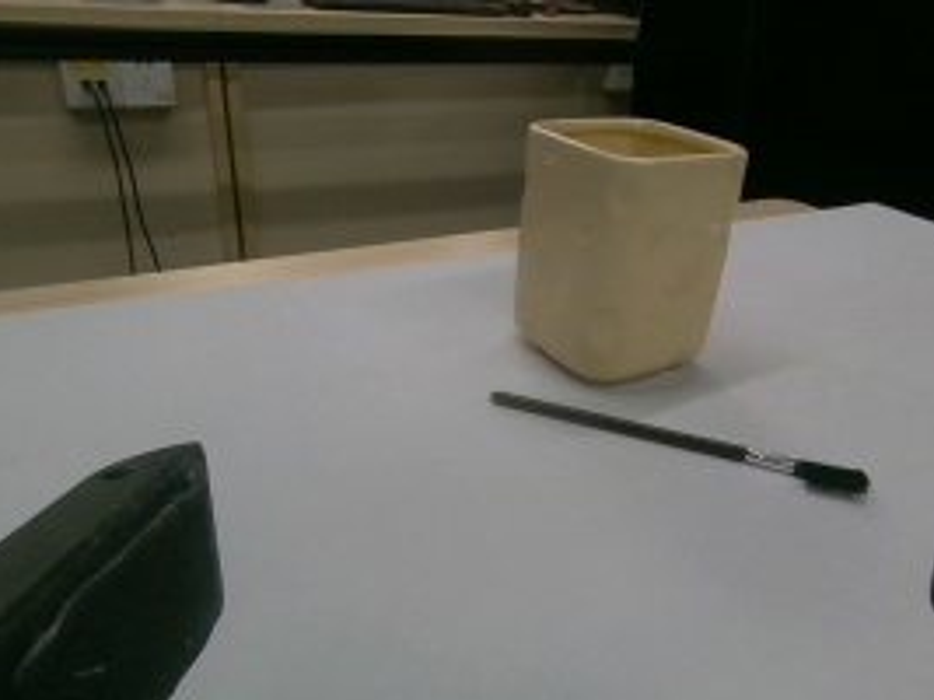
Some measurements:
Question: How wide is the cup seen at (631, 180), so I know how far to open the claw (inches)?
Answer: 3.8

